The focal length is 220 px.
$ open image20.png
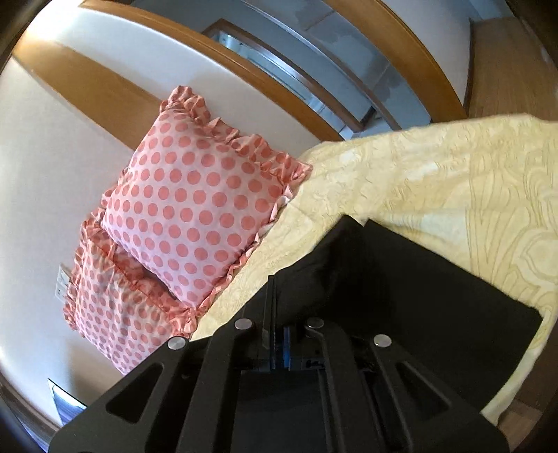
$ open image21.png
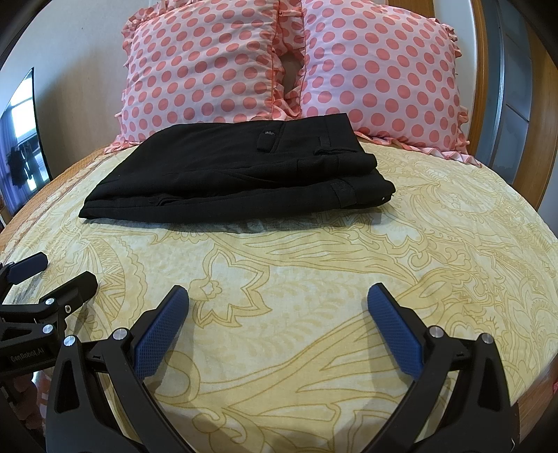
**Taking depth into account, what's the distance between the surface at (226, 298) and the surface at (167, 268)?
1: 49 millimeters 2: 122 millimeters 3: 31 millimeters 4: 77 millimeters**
1

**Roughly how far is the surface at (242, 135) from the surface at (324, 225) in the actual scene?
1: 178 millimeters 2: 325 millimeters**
1

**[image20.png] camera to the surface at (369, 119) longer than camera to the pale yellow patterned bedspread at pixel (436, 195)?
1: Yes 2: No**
1

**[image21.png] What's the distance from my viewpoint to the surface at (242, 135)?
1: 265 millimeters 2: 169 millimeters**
1

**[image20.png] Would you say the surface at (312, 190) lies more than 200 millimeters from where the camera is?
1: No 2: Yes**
2

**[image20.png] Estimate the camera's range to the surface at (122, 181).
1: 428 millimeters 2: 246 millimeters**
1

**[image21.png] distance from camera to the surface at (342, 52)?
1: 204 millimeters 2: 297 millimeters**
2

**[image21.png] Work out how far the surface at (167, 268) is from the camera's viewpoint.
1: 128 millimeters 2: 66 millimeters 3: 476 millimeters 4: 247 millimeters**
1

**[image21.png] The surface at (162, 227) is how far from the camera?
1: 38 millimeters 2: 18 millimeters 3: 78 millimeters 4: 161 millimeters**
4

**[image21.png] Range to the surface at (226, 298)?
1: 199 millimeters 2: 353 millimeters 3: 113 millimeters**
3

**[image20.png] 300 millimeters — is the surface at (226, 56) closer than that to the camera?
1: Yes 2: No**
2

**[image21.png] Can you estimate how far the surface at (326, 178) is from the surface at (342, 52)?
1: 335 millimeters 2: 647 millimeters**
1

